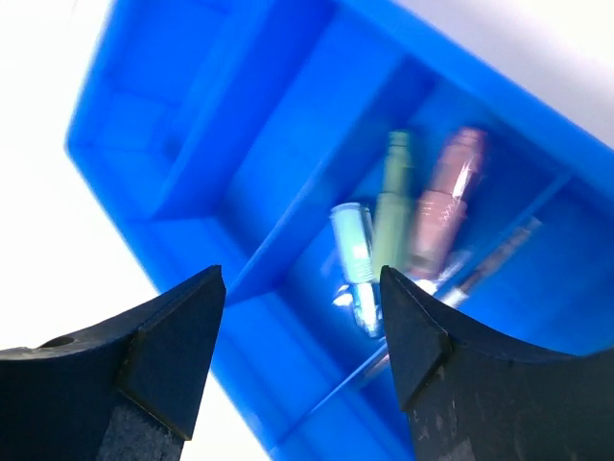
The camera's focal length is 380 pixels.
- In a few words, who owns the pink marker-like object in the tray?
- Can't tell from the photo
- Guess how far the green marker at pixel <391, 206> is from the lens. In centimetres, please. Round it. Reply in plain English.
- The distance between the lens and the green marker at pixel <391, 206> is 21cm.
- Tell me how far into the scene the pale blue marker at pixel <355, 258> sits, measured from the camera. In centimetres, please. Round it. Reply in plain English.
- The pale blue marker at pixel <355, 258> sits 22cm from the camera.
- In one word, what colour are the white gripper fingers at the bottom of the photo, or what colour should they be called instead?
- Black
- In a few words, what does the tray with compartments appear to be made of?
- Smooth, shiny plastic
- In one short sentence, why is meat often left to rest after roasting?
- Resting helps the meat hold on to its juices when it is cut.
